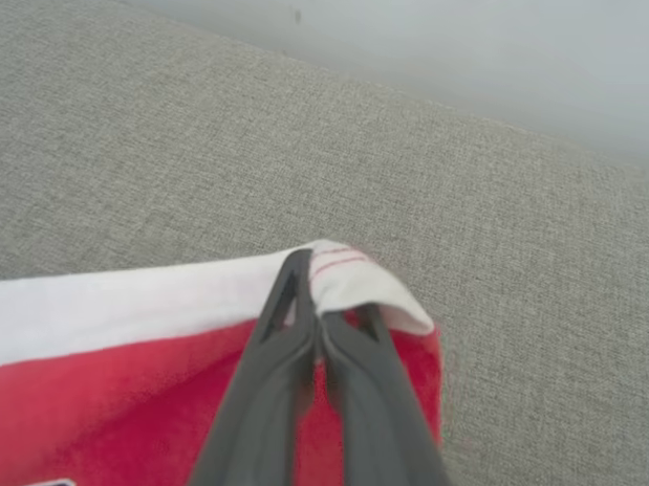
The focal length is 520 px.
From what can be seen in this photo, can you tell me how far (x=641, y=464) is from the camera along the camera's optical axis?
154 mm

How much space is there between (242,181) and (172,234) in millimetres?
35

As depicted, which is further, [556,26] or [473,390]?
[556,26]

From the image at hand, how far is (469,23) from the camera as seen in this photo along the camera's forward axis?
1.144 ft

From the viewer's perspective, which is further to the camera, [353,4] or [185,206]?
[353,4]

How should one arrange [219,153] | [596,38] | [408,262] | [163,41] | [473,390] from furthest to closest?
[596,38]
[163,41]
[219,153]
[408,262]
[473,390]

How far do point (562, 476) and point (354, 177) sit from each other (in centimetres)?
12.8

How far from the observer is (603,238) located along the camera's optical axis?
20.3 cm

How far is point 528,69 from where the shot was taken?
0.359 meters

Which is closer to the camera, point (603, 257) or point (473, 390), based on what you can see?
point (473, 390)

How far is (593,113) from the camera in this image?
0.369m

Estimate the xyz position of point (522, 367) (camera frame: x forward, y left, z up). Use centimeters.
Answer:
(16.8, -6.7, -4.2)

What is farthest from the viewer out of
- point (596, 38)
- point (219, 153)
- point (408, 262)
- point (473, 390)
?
point (596, 38)

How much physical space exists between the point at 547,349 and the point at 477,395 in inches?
1.28

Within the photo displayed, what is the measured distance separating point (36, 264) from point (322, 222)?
0.100 metres

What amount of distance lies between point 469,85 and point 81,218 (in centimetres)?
30.5

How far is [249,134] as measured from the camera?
216 mm

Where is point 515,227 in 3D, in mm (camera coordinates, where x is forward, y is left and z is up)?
(202, -77, 6)

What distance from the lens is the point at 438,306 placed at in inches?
6.98

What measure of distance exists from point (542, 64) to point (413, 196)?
217 millimetres

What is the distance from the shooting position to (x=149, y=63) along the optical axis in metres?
0.236

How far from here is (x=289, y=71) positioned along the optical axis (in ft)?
0.794

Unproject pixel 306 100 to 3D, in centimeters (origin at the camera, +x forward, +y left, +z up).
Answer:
(23.2, 0.8, 6.5)
